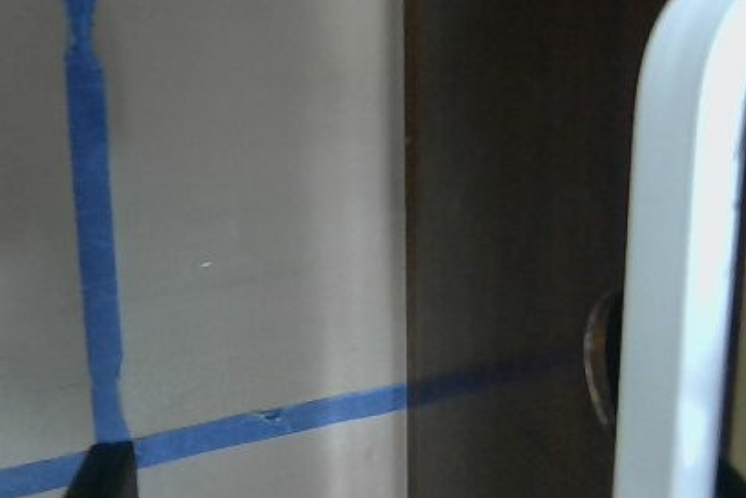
Question: Would you say the white handle seen at (683,259) is left or right of the gripper?
A: left
B: right
Answer: B: right

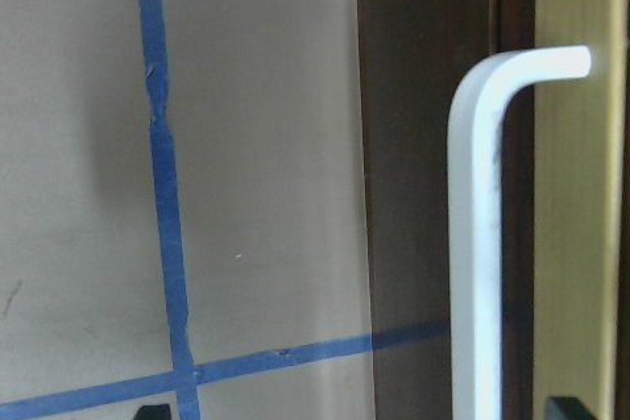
Question: Would you say the brass plate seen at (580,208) is left or right of the gripper?
A: right
B: left
Answer: A: right

